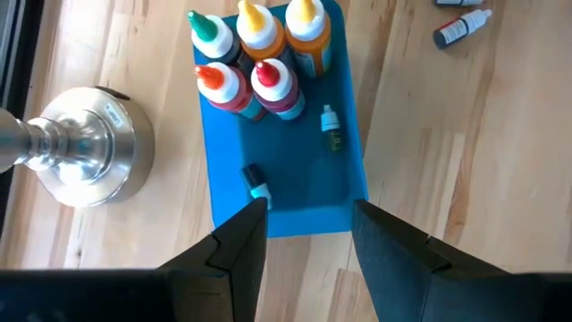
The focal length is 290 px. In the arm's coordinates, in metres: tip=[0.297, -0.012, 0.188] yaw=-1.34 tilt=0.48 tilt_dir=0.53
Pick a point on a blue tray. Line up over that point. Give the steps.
Blue tray: pixel (300, 189)
Where the gripper would land: (327, 203)
Gap right in the picture ~ -0.025 m
Gap up in the picture ~ 0.014 m
Picture right, in the arm's axes = (cos(yaw), sin(yaw)) = (cos(-1.34), sin(-1.34)) = (0.229, -0.973)
Picture up, in the arm's axes = (-sin(yaw), cos(yaw)) = (0.973, 0.229)
Move = gap right * picture right + gap up * picture up = -0.025 * (0.229, -0.973) + 0.014 * (0.973, 0.229) = (0.008, 0.028) m
Target = tip + move = (0.297, -0.012) + (0.008, 0.028) = (0.305, 0.016) m
Length of the move = sqrt(0.008**2 + 0.028**2) = 0.029 m
Lined up already (within 0.02 m)? 0.029 >= 0.02, so no
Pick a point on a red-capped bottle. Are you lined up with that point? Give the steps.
Red-capped bottle: pixel (279, 94)
Where the gripper would land: (327, 203)
Gap right in the picture ~ -0.031 m
Gap up in the picture ~ 0.079 m
Picture right, in the arm's axes = (cos(yaw), sin(yaw)) = (cos(-1.34), sin(-1.34)) = (0.229, -0.973)
Picture up, in the arm's axes = (-sin(yaw), cos(yaw)) = (0.973, 0.229)
Move = gap right * picture right + gap up * picture up = -0.031 * (0.229, -0.973) + 0.079 * (0.973, 0.229) = (0.070, 0.048) m
Target = tip + move = (0.297, -0.012) + (0.070, 0.048) = (0.367, 0.036) m
Length of the move = sqrt(0.070**2 + 0.048**2) = 0.085 m
Lined up (within 0.02 m)? 0.085 >= 0.02, so no
